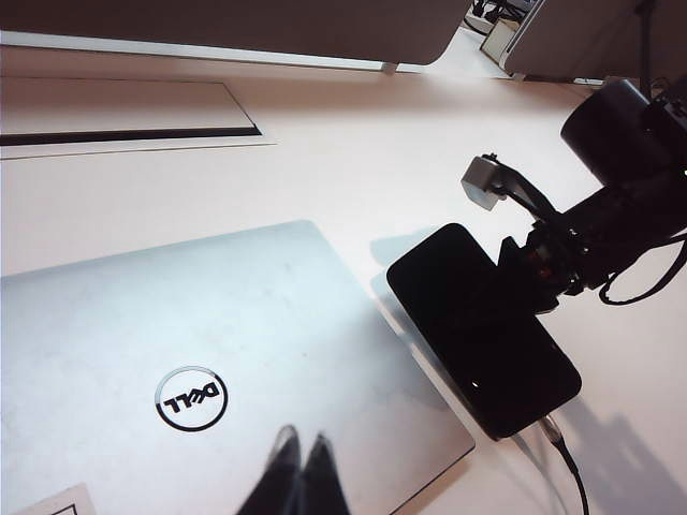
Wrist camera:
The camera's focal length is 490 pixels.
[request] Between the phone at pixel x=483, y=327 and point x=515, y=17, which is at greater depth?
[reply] Point x=515, y=17
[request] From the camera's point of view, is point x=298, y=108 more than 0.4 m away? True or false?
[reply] True
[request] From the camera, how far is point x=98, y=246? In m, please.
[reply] 0.350 m
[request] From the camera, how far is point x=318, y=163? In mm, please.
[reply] 534 mm
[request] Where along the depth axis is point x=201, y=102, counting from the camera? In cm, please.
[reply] 52.1 cm
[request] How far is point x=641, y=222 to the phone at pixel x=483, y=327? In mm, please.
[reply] 133 mm
